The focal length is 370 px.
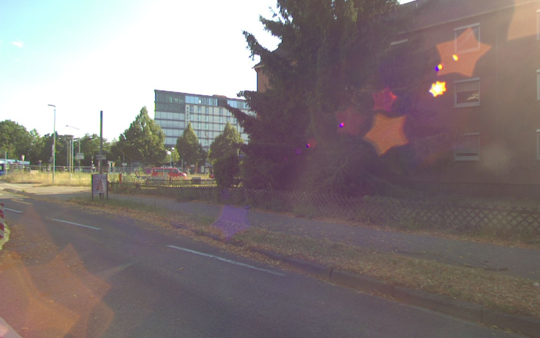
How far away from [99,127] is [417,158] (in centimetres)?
1336

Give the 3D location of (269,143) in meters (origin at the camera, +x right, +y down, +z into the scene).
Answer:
(-0.02, -1.01, 15.57)

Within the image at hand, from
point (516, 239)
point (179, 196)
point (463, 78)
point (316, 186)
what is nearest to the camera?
point (516, 239)

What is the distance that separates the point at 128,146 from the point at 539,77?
73.0 meters

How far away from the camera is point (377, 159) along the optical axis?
14882mm

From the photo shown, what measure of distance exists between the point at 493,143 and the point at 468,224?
41.9 feet

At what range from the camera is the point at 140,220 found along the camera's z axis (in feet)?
38.0

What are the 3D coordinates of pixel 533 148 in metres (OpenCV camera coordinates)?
(12.35, -0.92, 17.70)

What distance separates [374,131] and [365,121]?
0.75 meters

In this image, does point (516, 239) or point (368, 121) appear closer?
point (516, 239)

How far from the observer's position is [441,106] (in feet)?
66.9

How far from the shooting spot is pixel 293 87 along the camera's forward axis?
47.5ft

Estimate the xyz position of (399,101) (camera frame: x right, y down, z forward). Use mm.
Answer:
(4736, -2403, 13679)

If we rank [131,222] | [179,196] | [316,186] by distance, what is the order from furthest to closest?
[179,196], [316,186], [131,222]

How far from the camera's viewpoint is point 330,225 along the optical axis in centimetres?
1002

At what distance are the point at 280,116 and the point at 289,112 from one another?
3.54ft

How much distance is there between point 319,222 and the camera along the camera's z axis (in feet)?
34.9

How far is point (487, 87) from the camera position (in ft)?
62.1

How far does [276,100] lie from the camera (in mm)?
16122

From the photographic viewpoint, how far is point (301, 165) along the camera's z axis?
1500cm

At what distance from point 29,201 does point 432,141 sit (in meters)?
19.4

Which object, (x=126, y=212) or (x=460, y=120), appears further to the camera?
(x=460, y=120)

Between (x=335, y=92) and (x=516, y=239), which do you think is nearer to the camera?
(x=516, y=239)
